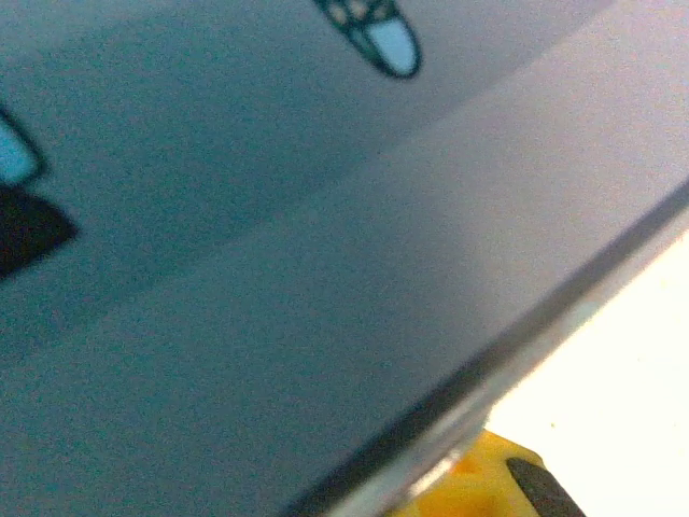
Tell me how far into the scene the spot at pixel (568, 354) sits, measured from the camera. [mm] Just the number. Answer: 148
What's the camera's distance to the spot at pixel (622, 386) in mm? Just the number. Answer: 154
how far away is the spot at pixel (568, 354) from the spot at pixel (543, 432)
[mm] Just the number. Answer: 28
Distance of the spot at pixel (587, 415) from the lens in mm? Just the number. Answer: 148
